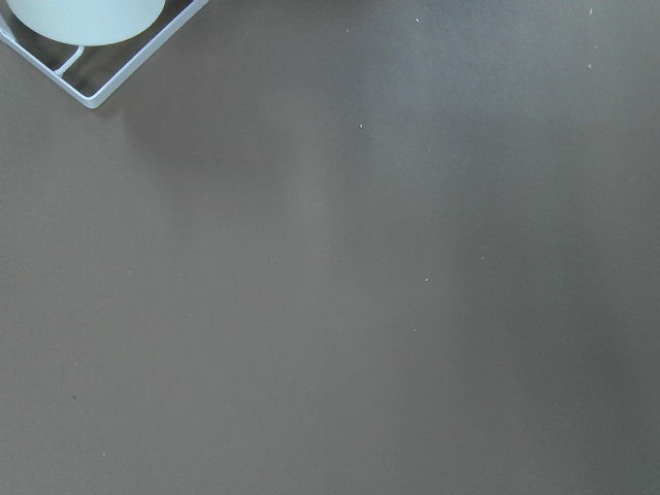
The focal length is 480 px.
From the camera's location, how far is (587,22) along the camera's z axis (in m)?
0.462

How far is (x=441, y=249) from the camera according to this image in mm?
378

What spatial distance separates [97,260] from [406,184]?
8.95 inches

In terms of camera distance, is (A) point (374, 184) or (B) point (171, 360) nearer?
(B) point (171, 360)

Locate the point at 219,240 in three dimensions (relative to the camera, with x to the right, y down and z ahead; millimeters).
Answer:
(-76, -7, 326)

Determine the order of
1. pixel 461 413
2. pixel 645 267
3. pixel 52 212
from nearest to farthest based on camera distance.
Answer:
pixel 52 212 < pixel 461 413 < pixel 645 267

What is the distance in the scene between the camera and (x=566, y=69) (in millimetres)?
445

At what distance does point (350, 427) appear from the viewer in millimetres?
336

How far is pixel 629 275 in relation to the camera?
0.435 m

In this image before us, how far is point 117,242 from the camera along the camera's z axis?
1.006 ft

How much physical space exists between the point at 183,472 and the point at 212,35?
29.8 cm

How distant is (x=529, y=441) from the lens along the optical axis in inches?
14.92

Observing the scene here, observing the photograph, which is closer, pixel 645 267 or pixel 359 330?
pixel 359 330

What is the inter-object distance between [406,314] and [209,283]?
0.146 meters

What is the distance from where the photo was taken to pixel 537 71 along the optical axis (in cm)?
43.4

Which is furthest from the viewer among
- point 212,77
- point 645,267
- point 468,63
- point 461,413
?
point 645,267

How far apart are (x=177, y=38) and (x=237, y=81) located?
0.050 metres

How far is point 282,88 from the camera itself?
356 millimetres

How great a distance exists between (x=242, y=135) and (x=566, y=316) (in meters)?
0.303

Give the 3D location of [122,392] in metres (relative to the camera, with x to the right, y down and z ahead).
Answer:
(-0.128, 0.088, 0.296)

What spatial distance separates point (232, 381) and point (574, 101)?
388mm

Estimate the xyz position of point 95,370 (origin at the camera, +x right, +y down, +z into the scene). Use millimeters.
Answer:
(-144, 74, 293)

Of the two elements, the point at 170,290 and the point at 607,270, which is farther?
the point at 607,270
